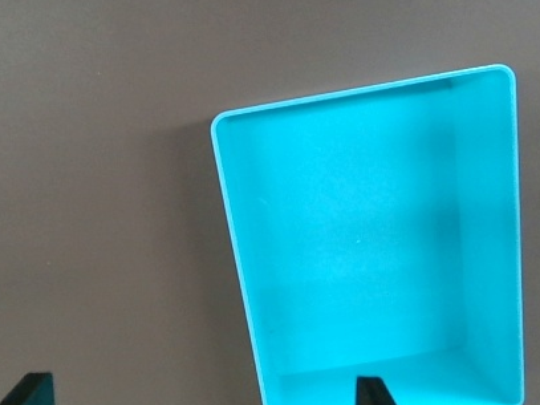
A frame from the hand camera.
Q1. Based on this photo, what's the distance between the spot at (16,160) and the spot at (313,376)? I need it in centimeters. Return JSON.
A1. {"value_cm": 38.9}

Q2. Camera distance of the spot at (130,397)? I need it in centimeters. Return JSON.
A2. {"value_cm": 57.1}

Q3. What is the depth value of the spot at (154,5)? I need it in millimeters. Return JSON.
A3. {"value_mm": 470}

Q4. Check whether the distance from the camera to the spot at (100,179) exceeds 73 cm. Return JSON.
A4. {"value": false}

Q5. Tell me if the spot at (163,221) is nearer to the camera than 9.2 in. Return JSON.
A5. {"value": false}

